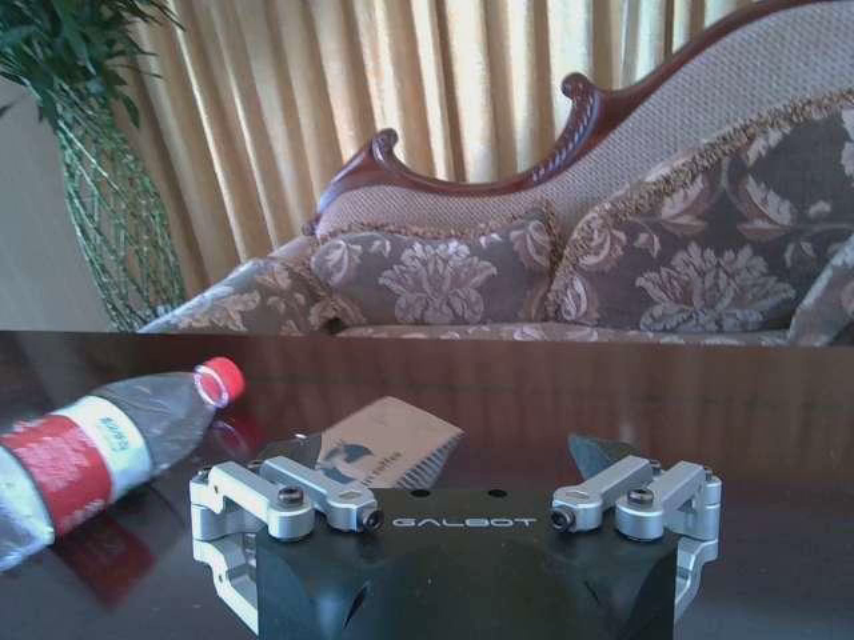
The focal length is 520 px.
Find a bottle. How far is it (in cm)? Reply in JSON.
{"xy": [72, 460], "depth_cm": 27.1}
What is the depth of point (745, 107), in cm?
120.1
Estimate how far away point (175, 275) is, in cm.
198.6
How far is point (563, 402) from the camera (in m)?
0.322
